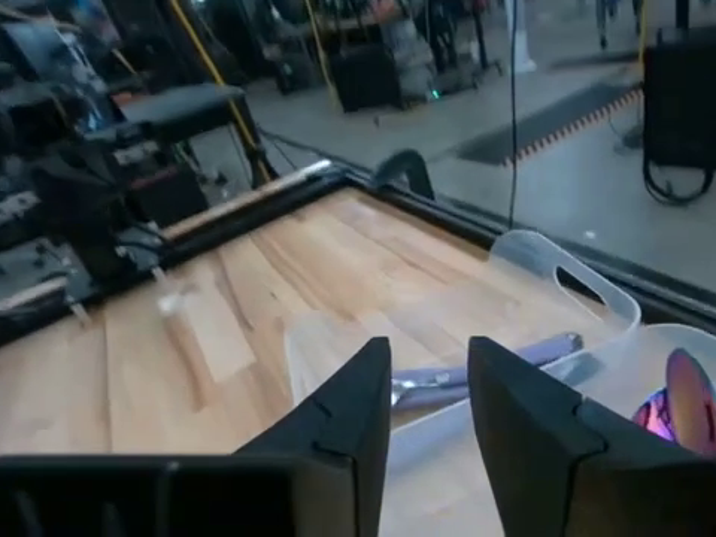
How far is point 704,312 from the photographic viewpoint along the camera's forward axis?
0.315 m

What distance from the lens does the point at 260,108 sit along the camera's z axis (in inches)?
204.06

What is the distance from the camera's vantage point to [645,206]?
6.313 feet

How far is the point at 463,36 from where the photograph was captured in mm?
4293

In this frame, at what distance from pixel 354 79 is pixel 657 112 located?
9.485 ft

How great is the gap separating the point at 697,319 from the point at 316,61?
200.74 inches

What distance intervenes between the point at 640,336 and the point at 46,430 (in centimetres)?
51.0

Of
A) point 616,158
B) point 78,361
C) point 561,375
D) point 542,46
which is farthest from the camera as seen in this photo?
point 542,46

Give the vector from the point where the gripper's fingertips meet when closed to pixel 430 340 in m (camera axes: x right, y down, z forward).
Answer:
(0.043, 0.041, 0.293)

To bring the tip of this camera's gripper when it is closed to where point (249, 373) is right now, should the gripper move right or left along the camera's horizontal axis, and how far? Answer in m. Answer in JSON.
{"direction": "left", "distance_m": 0.114}

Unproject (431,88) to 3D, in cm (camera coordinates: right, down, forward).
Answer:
(67.5, -162.9, 434.7)

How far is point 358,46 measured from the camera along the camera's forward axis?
428.8 centimetres

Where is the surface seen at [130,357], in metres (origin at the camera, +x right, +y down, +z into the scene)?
(-0.238, 0.093, 0.523)

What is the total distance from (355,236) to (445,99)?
396.6 centimetres

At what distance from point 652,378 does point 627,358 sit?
23 millimetres

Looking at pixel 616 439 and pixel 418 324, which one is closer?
pixel 616 439

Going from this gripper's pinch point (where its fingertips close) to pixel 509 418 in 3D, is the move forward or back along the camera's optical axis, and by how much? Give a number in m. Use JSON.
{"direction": "back", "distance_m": 0.029}

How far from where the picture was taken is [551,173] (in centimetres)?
242.9

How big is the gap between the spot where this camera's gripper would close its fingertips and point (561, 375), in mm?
227

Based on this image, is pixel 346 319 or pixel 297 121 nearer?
pixel 346 319

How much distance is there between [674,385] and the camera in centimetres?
21.9

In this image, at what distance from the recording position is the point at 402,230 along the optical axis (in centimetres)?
59.3

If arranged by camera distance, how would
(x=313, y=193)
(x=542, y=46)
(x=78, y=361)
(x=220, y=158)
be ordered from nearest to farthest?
(x=78, y=361)
(x=313, y=193)
(x=220, y=158)
(x=542, y=46)

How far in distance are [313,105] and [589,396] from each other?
5.068m

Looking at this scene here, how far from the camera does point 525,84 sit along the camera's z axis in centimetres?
397.2

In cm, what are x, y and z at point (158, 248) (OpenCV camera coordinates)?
(-28.5, -2.9, 71.5)

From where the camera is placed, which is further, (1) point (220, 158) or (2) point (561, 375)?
(1) point (220, 158)
